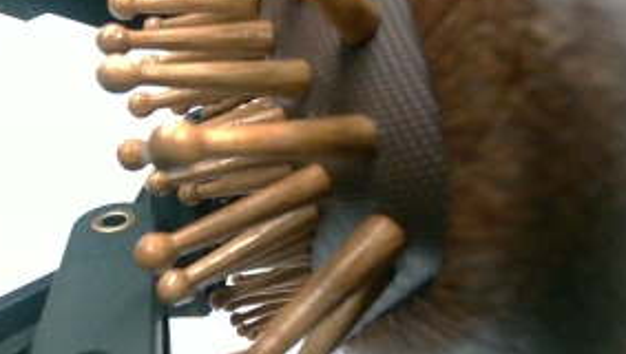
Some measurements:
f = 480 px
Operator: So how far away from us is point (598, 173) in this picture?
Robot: 41 mm.
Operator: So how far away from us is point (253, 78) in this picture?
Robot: 69 mm.
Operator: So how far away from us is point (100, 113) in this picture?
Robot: 403 mm.
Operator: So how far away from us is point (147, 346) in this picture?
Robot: 61 mm.
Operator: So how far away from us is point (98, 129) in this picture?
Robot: 385 mm.
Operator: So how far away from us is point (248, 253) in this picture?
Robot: 79 mm.
